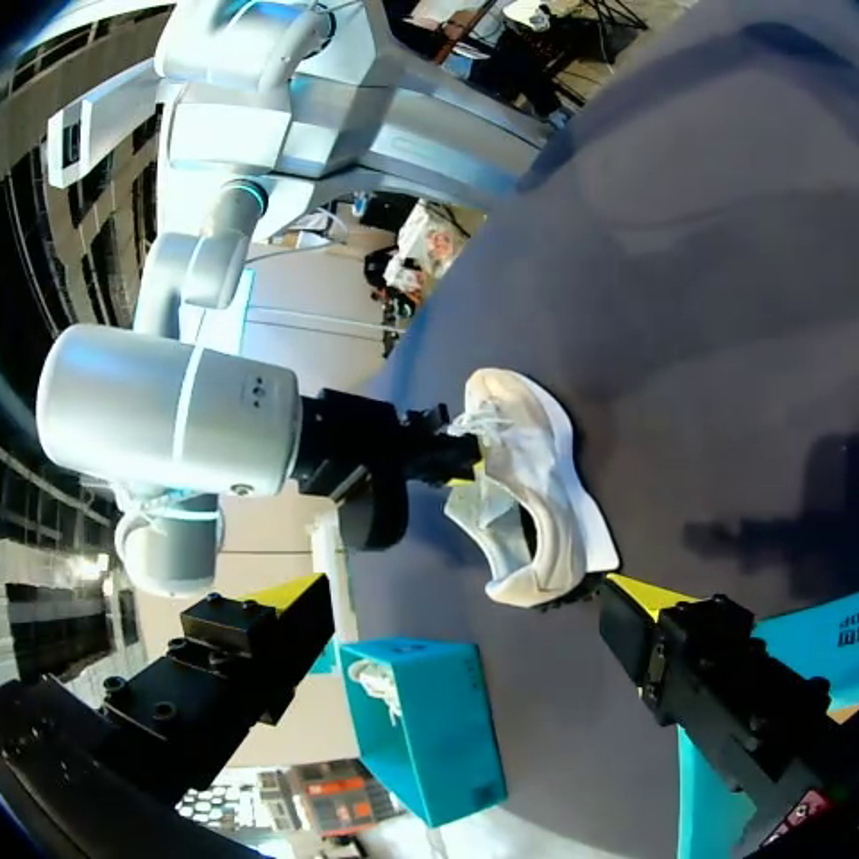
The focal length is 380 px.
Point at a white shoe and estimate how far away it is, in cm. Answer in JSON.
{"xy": [528, 482], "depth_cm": 33.5}
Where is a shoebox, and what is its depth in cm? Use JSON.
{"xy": [432, 756], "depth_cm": 39.1}
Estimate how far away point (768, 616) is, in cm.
19.6
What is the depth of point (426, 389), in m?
0.702
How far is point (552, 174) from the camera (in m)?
0.430
